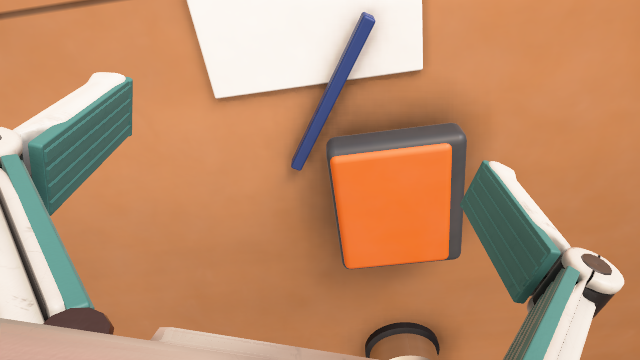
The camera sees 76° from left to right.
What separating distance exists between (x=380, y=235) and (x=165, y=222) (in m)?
0.213

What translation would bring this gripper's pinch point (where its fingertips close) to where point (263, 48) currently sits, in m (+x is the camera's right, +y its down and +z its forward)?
(-0.040, -0.087, 0.144)

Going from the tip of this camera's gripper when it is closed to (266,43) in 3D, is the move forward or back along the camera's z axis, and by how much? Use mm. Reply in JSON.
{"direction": "forward", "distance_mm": 142}

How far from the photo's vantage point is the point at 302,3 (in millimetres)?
299

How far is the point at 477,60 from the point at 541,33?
0.161ft

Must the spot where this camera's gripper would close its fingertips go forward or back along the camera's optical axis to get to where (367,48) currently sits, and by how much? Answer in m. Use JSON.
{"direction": "forward", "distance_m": 0.143}

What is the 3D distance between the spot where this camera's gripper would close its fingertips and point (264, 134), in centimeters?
19.3

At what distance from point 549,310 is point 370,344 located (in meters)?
0.423

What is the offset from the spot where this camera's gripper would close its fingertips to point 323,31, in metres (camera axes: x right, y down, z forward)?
(0.006, -0.098, 0.137)

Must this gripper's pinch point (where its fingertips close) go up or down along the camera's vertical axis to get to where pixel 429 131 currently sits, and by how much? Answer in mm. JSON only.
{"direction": "up", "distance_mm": 24}

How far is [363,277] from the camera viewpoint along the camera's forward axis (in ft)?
1.465

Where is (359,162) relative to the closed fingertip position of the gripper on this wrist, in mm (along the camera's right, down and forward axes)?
(34, 1, 145)

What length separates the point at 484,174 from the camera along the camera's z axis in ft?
0.558

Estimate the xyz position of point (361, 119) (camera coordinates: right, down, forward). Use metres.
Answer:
(0.035, -0.052, 0.350)

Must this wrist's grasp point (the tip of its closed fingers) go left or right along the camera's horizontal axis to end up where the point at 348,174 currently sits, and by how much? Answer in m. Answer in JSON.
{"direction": "right", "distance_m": 0.026}

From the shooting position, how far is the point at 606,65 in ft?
1.065

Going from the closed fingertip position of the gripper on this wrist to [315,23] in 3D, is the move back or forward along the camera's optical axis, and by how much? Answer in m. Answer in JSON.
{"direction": "forward", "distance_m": 0.134}

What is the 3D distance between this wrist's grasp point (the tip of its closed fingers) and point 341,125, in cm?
18.5

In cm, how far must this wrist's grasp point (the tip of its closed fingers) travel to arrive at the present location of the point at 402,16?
18.1

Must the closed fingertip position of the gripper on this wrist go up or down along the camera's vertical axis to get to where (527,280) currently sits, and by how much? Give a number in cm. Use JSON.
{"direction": "down", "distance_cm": 4.7}
